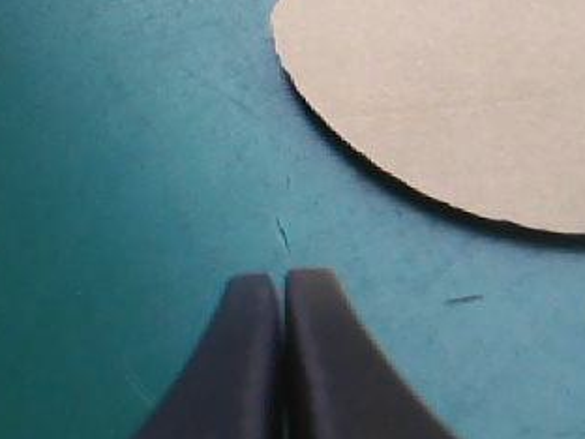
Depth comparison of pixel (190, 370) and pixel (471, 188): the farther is pixel (471, 188).
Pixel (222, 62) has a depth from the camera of 287 millimeters.
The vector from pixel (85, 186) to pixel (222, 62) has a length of 57 millimeters.
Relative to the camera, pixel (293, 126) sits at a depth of 274 millimeters.
